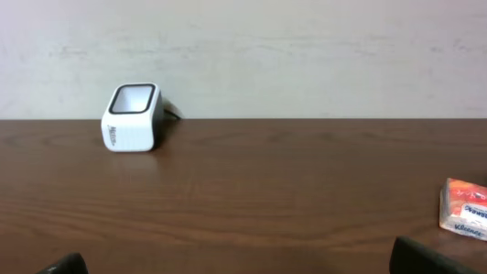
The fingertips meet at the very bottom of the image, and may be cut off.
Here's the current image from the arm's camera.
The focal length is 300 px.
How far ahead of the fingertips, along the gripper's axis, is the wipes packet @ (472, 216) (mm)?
186 millimetres
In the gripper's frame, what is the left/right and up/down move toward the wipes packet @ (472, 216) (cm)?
right by 25.1 centimetres and down by 10.6 centimetres
